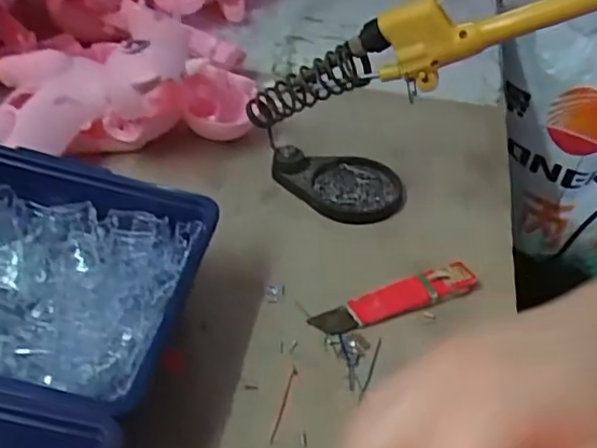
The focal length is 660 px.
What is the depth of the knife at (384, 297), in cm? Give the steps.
Edges: (312, 326), (473, 272)
Physical size parallel to the image plane ≈ 10.1 cm
Apparent size = √((473 − 312)² + (326 − 272)²) = 170 px
Distance = focal length × physical size / apparent size = 660 × 10.1 / 170 = 39.2 cm
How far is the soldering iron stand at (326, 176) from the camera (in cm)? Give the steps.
Edges: (301, 66), (364, 224)
Physical size parallel to the image plane ≈ 11.3 cm
Apparent size = √((364 − 301)² + (224 − 66)²) = 170 px
Distance = focal length × physical size / apparent size = 660 × 11.3 / 170 = 43.9 cm
